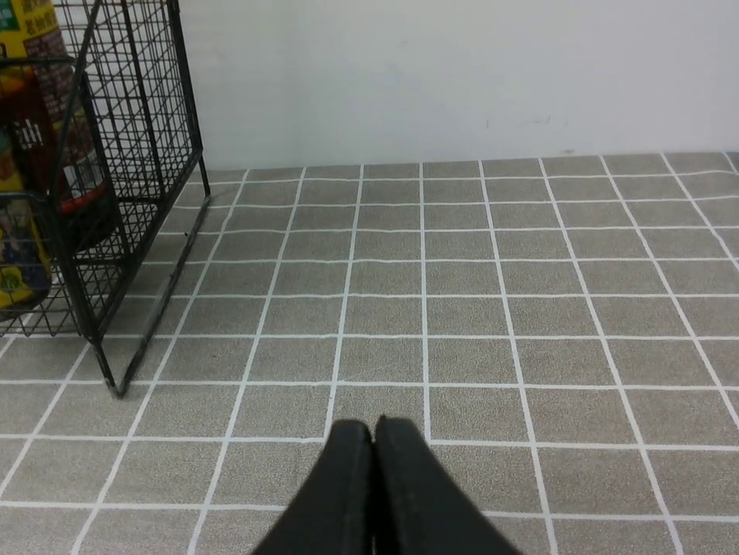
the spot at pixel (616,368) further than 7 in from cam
Yes.
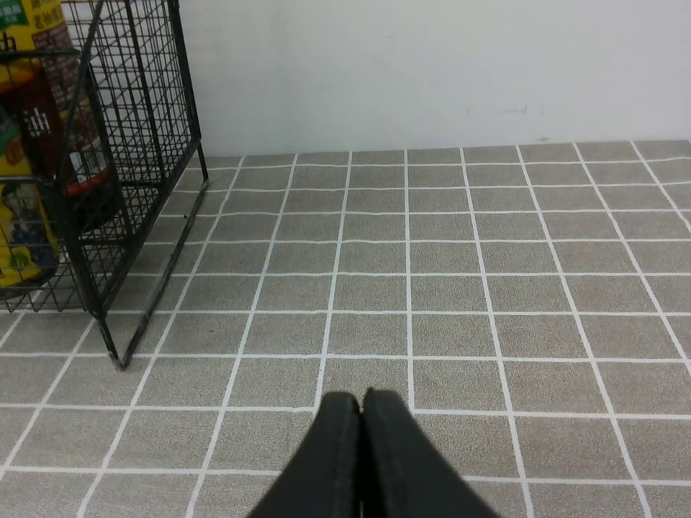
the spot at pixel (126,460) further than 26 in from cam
No.
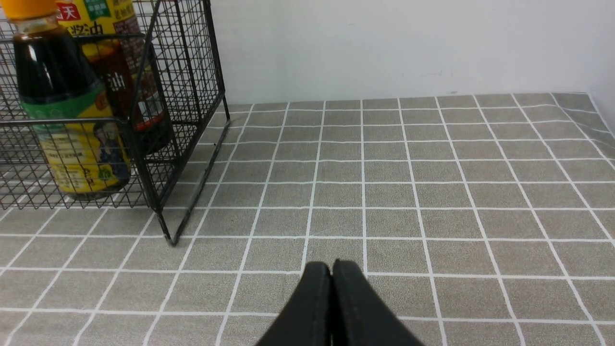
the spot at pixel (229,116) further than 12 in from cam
Yes.
